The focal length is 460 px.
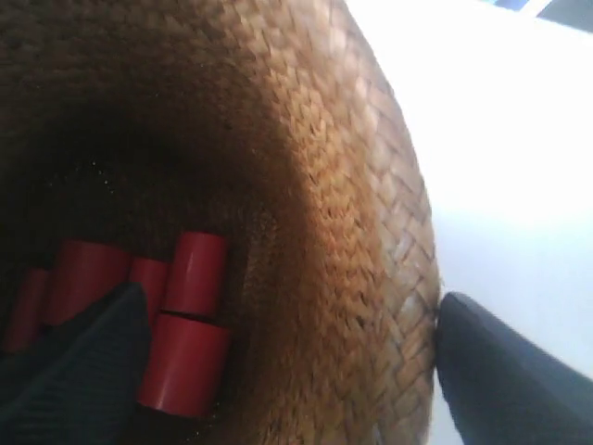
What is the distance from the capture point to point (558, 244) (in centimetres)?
39.6

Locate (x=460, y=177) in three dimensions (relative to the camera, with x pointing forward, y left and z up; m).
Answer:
(0.403, -0.145, 0.022)

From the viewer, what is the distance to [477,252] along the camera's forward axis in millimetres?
386

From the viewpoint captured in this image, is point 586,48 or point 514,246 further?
point 586,48

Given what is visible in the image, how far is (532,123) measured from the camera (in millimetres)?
426

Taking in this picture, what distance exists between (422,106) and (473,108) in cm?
4.9

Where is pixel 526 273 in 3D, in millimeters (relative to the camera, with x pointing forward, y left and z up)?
(386, -194, -59)

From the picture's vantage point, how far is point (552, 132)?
16.79 inches

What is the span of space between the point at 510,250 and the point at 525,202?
0.155 ft

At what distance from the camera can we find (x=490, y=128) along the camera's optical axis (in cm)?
42.0

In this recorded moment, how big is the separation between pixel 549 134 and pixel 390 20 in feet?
0.597

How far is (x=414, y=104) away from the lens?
1.368 feet

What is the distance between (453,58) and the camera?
1.430ft

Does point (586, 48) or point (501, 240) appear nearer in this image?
point (501, 240)

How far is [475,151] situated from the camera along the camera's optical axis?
1.351ft

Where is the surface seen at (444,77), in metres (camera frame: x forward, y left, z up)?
(0.429, -0.139, 0.117)

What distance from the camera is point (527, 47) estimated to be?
449 millimetres

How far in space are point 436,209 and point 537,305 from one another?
0.112 metres

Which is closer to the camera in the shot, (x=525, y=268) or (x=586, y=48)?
(x=525, y=268)

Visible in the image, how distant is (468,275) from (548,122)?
6.70 inches

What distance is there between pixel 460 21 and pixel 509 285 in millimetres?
254
